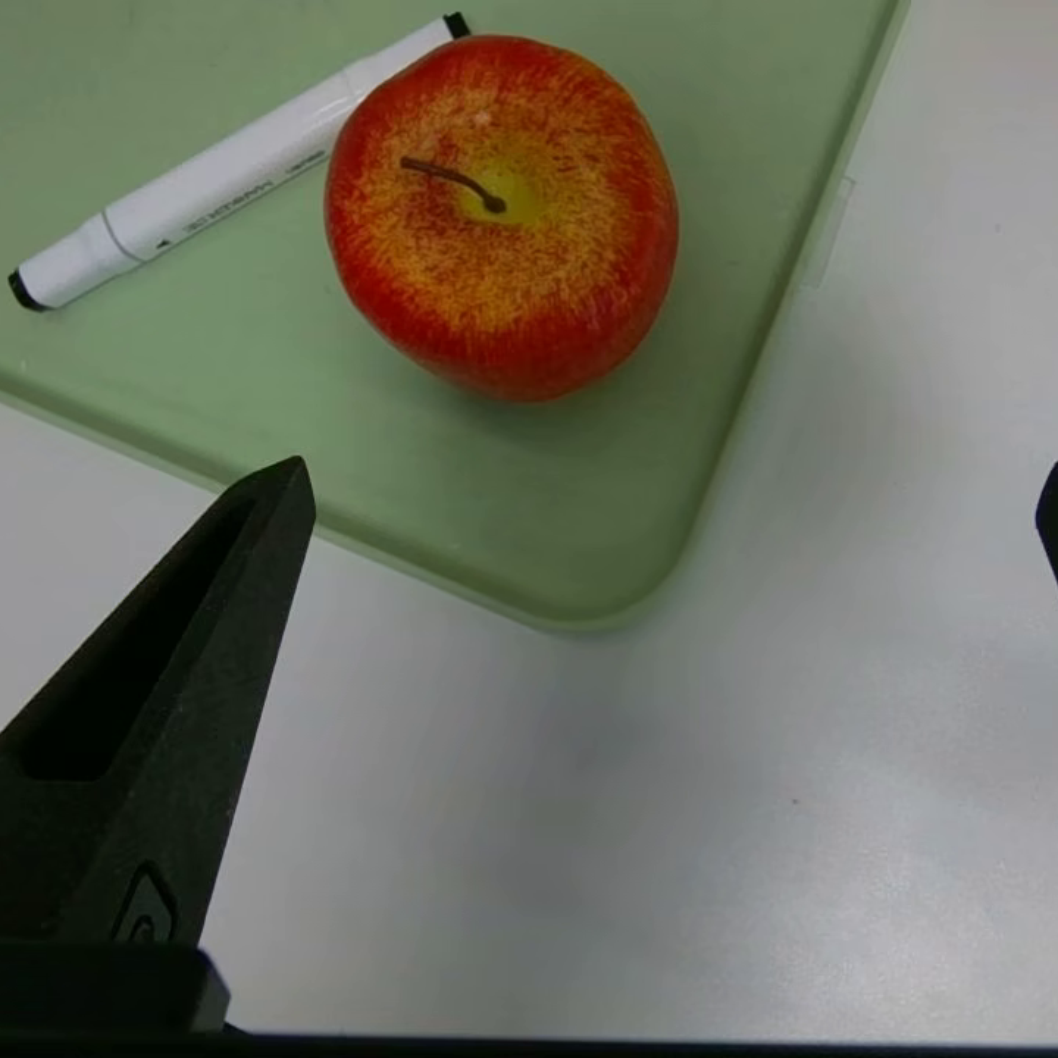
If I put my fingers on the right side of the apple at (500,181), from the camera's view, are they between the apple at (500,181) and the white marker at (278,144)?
no
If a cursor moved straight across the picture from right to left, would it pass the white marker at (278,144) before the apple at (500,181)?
no
